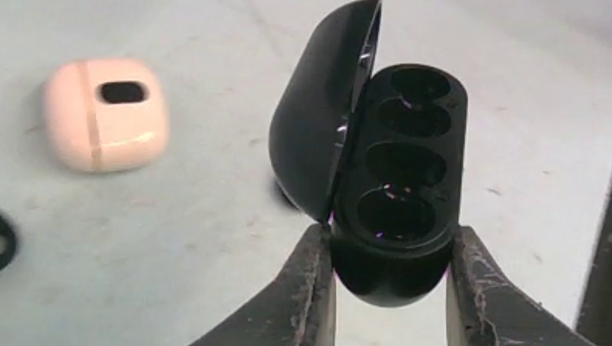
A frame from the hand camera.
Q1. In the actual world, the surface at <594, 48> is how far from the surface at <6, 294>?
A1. about 350 millimeters

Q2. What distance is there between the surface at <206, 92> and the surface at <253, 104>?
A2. about 22 millimeters

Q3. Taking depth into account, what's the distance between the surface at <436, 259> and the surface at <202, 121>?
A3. about 211 millimeters

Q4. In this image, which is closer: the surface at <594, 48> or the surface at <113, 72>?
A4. the surface at <113, 72>

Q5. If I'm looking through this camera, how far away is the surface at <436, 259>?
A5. about 120 millimeters

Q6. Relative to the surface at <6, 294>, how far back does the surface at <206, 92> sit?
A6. about 72 millimeters

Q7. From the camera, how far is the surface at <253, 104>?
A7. about 326 millimeters

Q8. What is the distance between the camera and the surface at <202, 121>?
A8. about 315 millimeters

